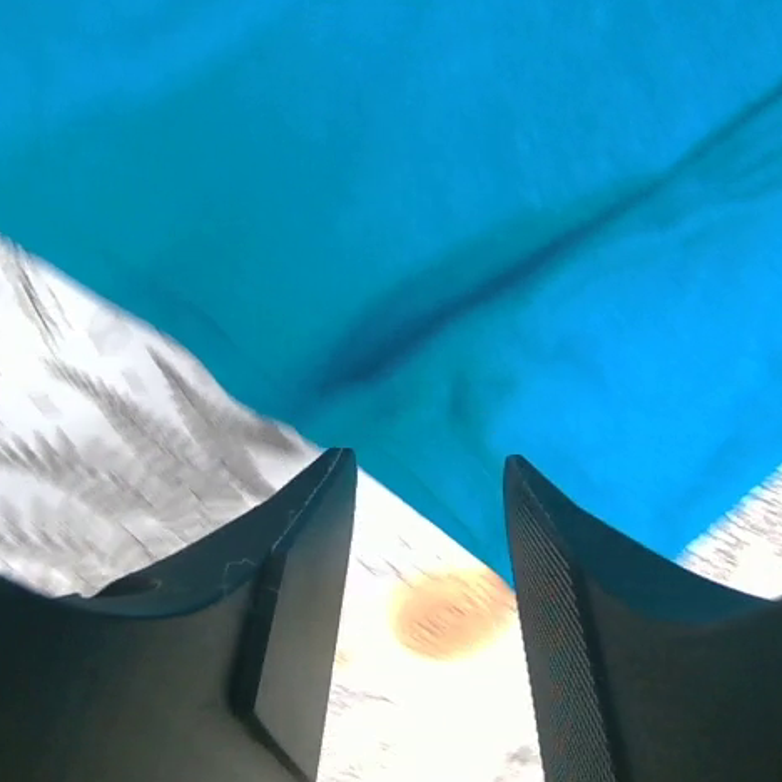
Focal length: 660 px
(1) Please report the distance between the fingertips and the cloth at pixel (615, 231). Report lengths in cm. No need to be exact. Reply in plain English.
Solution: From the fingertips, the distance to the cloth at pixel (615, 231) comes to 8 centimetres.
